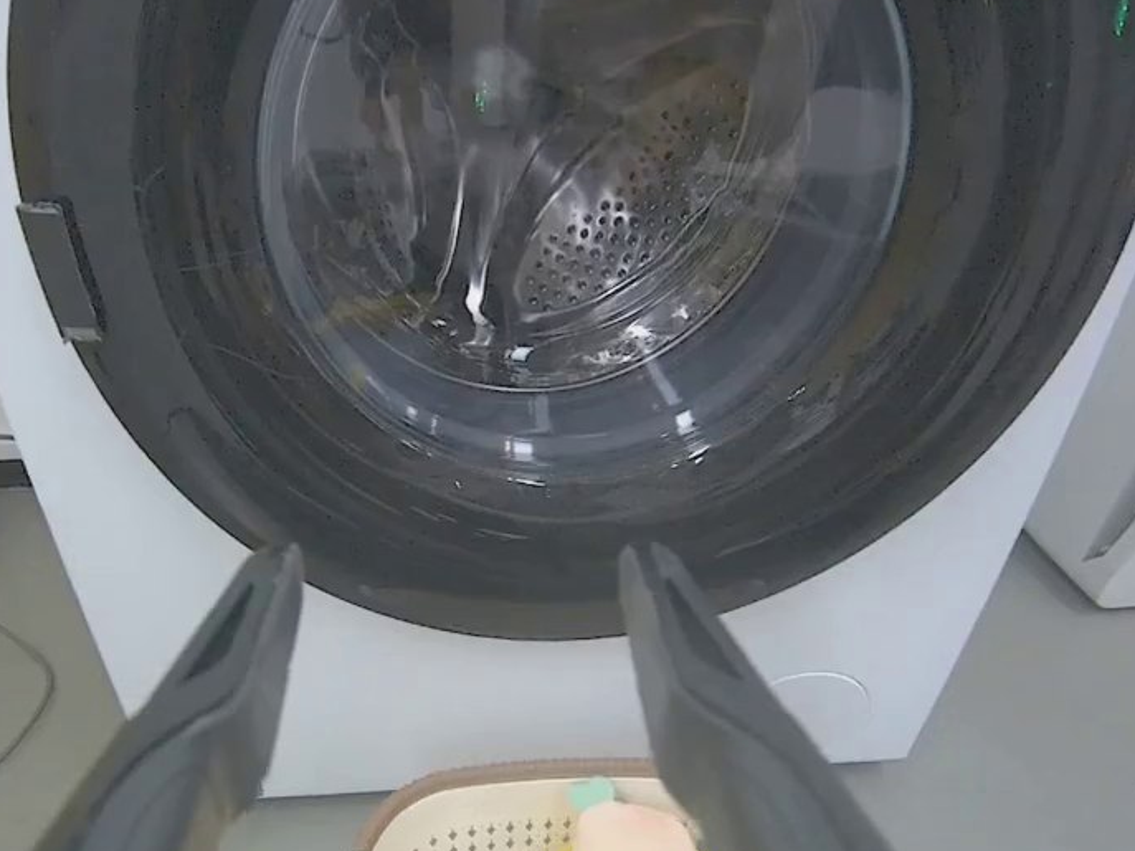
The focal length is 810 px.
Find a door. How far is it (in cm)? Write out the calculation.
Location: (172, 359)
Edge pixels: (48, 294), (1092, 294)
Size in pixels = 1092 - 48 = 1044 px
Actual size: about 47.4 cm
Distance = focal length * actual size / size in pixels = 810 * 47.4 / 1044 = 36.8 cm
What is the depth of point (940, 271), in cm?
37.4
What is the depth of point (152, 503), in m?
0.465
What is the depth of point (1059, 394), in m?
0.451
